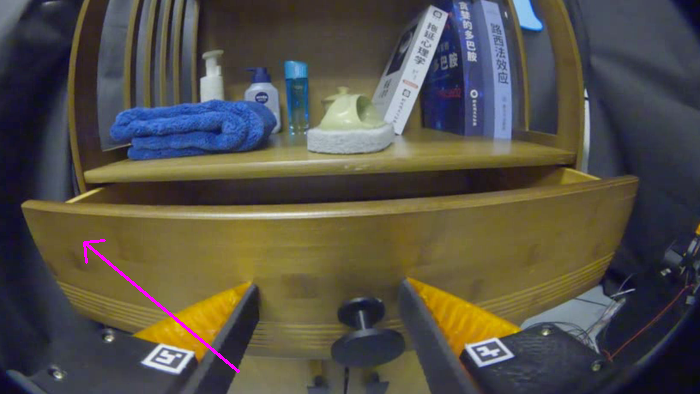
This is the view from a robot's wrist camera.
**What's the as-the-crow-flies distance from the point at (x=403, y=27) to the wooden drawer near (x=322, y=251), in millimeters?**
approx. 584 mm

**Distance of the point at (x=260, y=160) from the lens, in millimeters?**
approx. 223 mm

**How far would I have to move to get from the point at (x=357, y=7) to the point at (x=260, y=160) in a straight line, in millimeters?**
approx. 498 mm

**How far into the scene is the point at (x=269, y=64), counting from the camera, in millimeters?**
approx. 489 mm

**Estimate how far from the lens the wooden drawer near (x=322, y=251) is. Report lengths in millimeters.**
approx. 138 mm

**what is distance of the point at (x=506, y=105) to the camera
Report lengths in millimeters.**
approx. 352 mm

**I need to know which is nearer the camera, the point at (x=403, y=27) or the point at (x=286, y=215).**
the point at (x=286, y=215)

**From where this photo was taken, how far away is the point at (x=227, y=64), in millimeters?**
approx. 475 mm

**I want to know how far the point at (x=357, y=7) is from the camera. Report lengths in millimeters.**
approx. 466 mm

